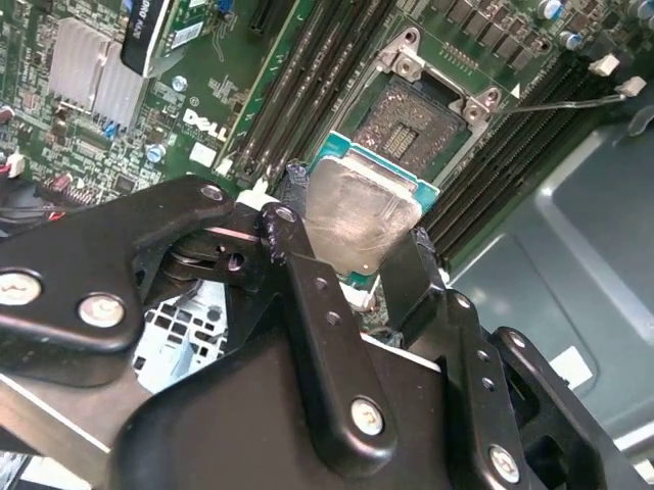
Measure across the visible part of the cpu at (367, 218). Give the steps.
True span ≈ 3.9 cm
Edges: (308, 185), (400, 237)
Span in the image = √((400 − 308)² + (237 − 185)²) = 106 px
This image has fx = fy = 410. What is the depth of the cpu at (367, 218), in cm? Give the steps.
Depth = focal length × true span / span in the image = 410 × 3.9 / 106 = 15.1 cm
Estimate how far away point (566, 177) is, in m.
0.239
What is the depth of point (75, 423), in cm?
5.4
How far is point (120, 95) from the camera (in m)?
0.214
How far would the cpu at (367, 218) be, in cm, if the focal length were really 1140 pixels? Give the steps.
Depth = focal length × true span / span in the image = 1140 × 3.9 / 106 = 41.9 cm
